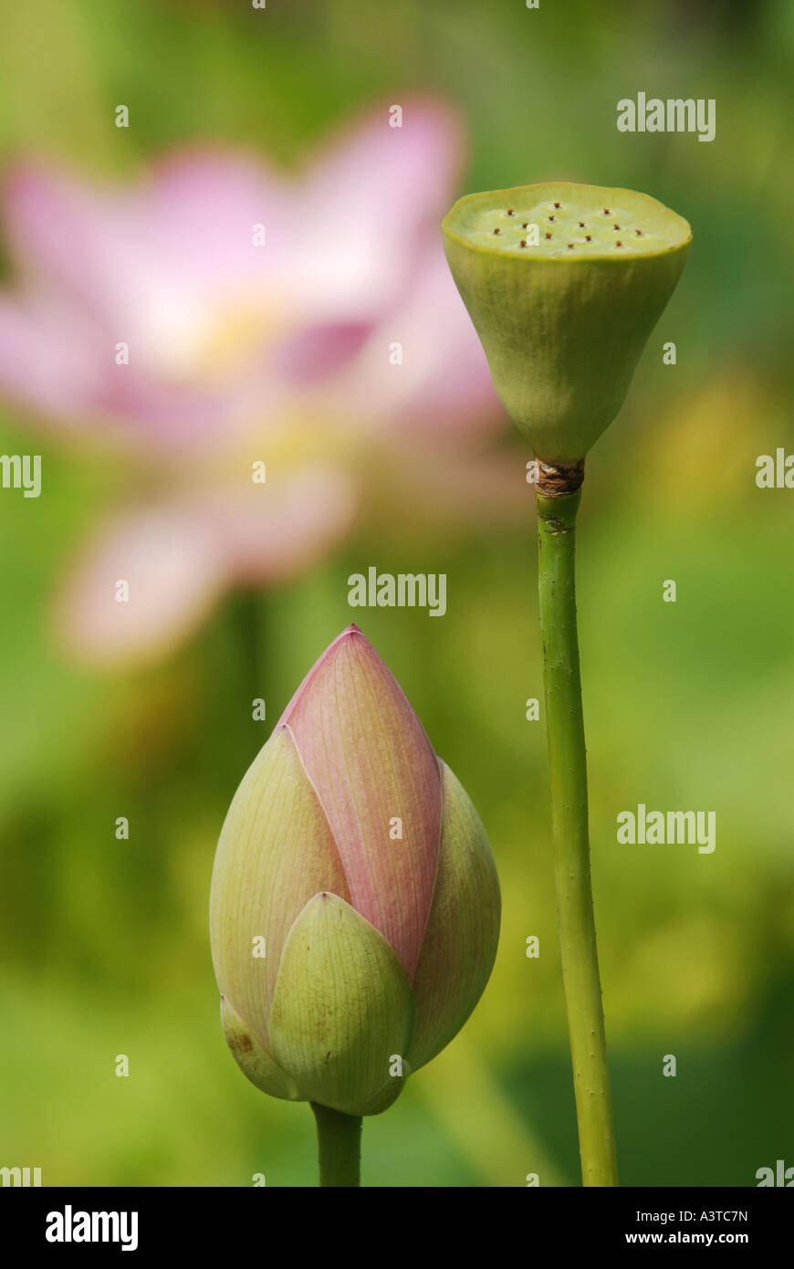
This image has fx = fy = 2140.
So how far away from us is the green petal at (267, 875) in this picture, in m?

0.485 metres, roughly.

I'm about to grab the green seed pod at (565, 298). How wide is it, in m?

Approximately 0.059 metres.

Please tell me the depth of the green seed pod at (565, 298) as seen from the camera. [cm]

Maybe 43.8 centimetres.

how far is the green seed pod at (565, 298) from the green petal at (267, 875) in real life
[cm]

approx 14.6 centimetres

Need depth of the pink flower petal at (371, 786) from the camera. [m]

Roughly 0.483 metres.

